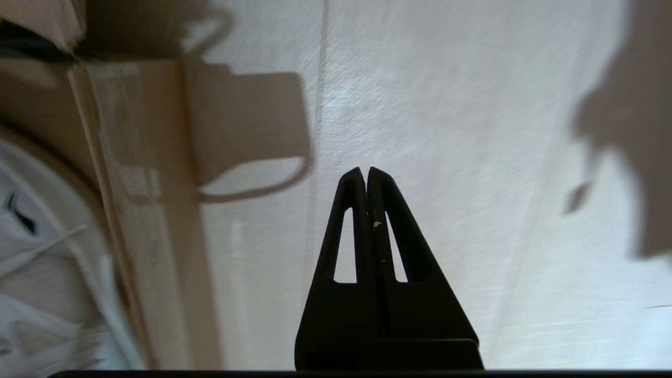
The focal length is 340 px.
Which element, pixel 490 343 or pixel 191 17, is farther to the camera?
pixel 490 343

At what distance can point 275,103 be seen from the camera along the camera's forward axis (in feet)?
0.720

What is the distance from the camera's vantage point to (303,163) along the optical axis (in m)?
0.239

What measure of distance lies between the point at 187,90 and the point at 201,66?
0.68 inches

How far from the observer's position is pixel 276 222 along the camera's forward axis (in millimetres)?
256

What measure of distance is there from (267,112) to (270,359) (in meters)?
0.229

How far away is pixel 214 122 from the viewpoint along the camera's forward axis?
0.220 m

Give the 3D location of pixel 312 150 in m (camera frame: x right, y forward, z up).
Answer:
(-0.018, 0.238, 0.028)

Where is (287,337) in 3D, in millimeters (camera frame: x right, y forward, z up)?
(-46, 309, -135)

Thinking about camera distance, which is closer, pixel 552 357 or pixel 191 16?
pixel 191 16

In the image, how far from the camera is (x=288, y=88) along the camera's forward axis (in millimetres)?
216

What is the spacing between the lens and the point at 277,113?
222mm

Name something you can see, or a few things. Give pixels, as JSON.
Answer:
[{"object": "box wall", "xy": [142, 210]}]

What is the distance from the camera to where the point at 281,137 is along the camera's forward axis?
22.9cm

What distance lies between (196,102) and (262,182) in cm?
6.8

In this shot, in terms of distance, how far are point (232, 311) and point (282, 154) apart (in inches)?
5.81

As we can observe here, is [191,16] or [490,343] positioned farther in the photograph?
[490,343]

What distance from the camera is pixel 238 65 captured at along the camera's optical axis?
0.208 m
